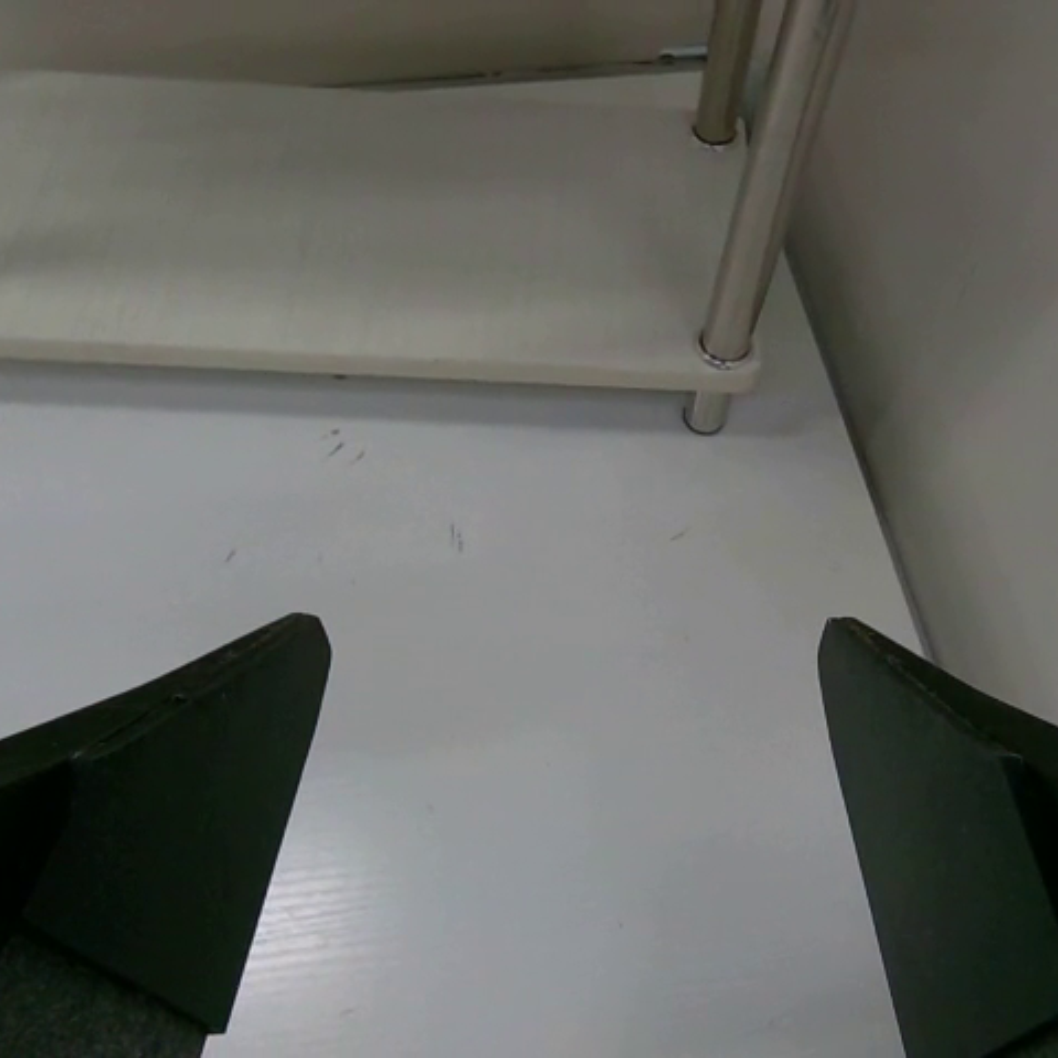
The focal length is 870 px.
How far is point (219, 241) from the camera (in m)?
0.46
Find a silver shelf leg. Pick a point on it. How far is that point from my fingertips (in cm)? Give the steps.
Where the fingertips would meet: at (569, 634), depth ≈ 14.9 cm
Silver shelf leg: at (787, 82), depth ≈ 30.3 cm
Forward = object depth − fingertip depth = 30.3 − 14.9 = 15.4 cm
Right of the fingertips ≈ 7.1 cm
Down from the fingertips ≈ -17.4 cm
Straight-line distance = √(forward² + right² + down²) = √(15.4² + 7.1² + (-17.4)²) = 24.3 cm
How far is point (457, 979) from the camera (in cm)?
37.1
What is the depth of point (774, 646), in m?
0.45
